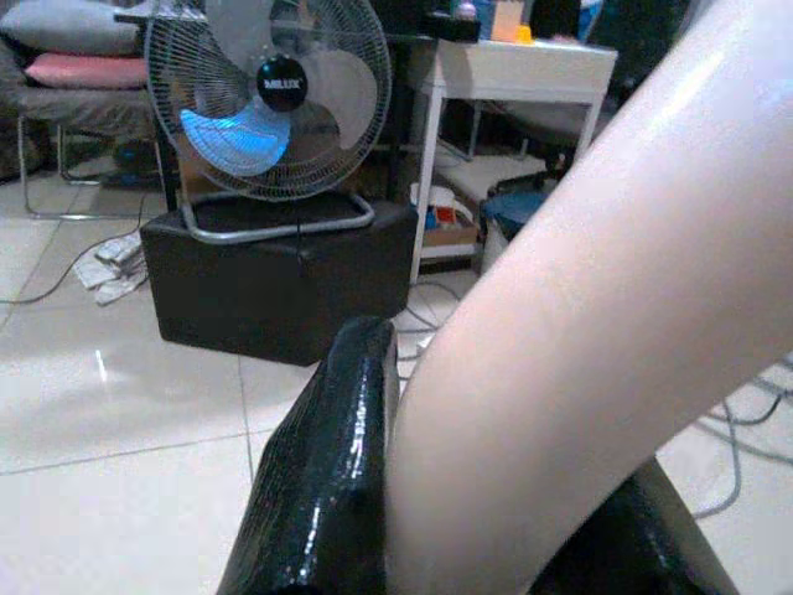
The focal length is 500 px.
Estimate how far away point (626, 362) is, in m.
0.07
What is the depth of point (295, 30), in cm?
86.1
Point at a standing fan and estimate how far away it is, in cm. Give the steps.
Position in the image: (268, 98)
Endpoints: (153, 101), (388, 101)
Size in the image = 388 − 153 = 235 px
Real size ≈ 41.5 cm
Distance = focal length × real size ÷ size in the image = 500 × 41.5 ÷ 235 = 88.3 cm
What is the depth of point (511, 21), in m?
1.19
